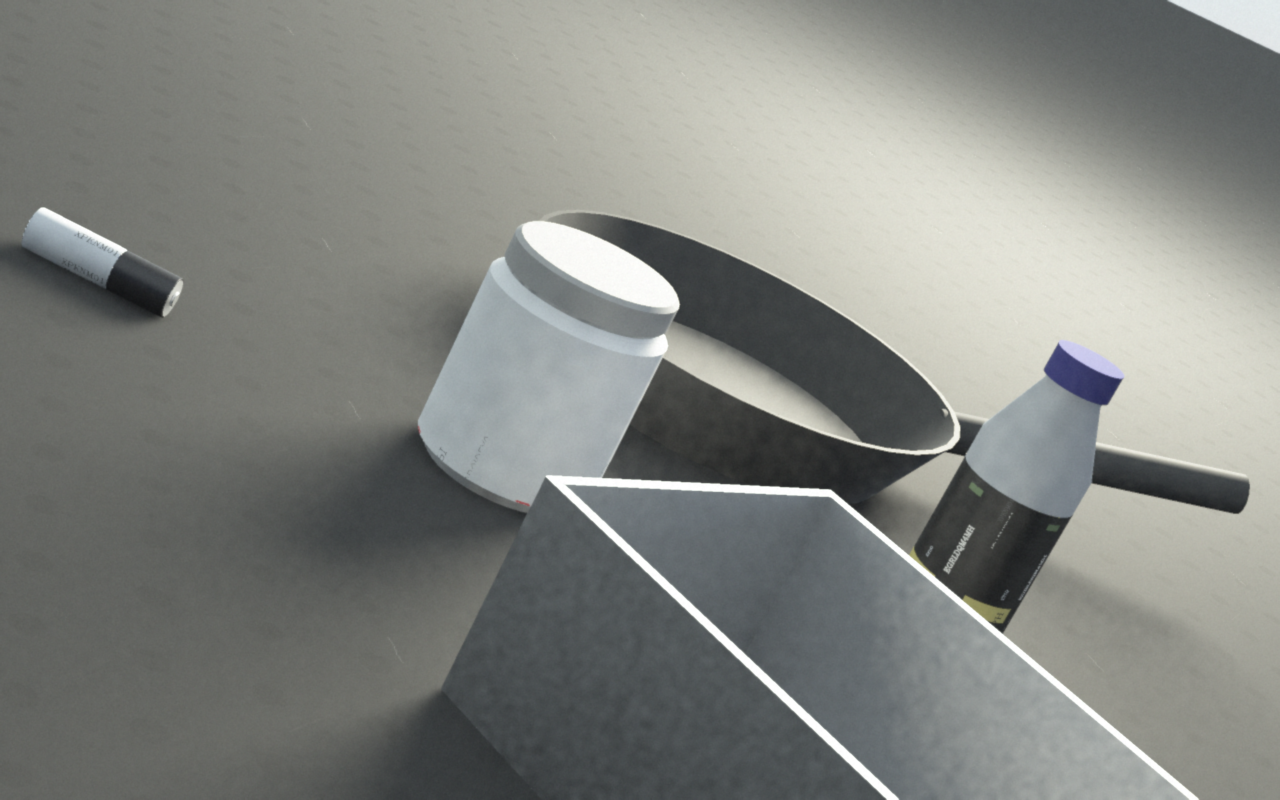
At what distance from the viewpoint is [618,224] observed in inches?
46.59

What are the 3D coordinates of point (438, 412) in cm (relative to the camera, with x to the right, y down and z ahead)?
(-8.2, 0.5, 88.9)

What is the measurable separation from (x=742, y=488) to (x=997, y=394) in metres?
0.649

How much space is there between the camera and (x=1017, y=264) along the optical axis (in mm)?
1789

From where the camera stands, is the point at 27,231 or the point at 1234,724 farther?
the point at 1234,724

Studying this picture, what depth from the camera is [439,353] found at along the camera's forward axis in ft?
3.313

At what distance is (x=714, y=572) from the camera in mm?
788

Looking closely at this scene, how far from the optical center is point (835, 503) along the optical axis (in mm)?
807

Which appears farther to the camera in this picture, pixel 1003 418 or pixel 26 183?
pixel 26 183

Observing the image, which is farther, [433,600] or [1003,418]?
[1003,418]

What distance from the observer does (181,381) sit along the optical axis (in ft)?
2.805

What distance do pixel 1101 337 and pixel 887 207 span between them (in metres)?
0.204

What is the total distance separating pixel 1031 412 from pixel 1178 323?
1.030 meters

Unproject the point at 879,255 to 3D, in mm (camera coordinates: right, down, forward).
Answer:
(175, -105, 1593)

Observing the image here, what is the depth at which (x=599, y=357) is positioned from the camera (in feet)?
2.823

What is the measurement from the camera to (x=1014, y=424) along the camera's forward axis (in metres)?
0.892

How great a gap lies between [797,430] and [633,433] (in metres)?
0.080
